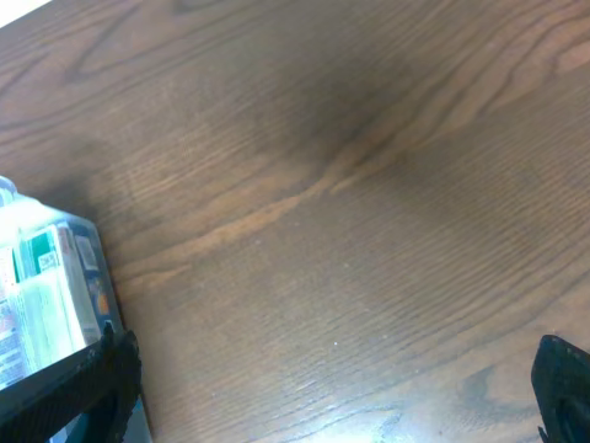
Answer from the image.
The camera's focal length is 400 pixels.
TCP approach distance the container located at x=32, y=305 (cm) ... 18
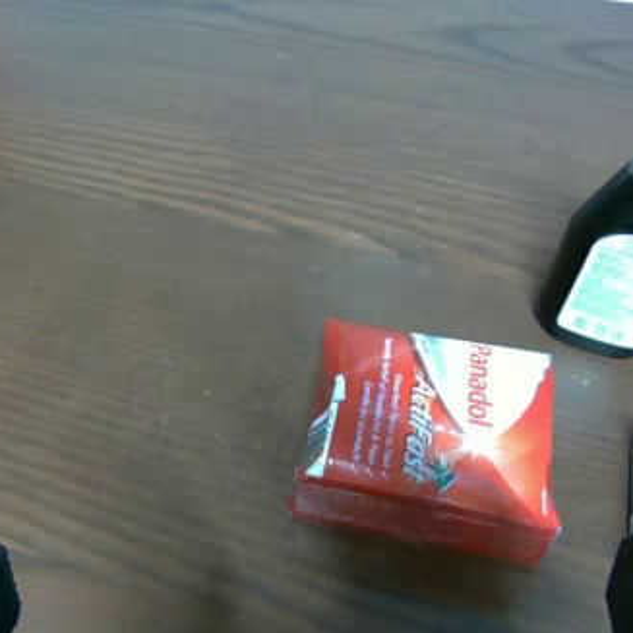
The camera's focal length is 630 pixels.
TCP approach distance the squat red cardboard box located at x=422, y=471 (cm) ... 9
